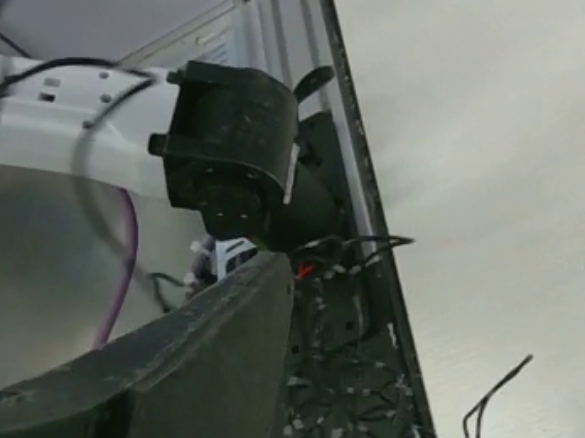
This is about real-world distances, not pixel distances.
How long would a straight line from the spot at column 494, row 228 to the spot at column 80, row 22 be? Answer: 0.494 m
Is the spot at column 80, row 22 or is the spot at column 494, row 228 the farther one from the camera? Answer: The spot at column 80, row 22
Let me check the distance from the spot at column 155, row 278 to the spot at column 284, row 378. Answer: 0.165 m
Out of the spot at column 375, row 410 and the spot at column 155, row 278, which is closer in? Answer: The spot at column 375, row 410
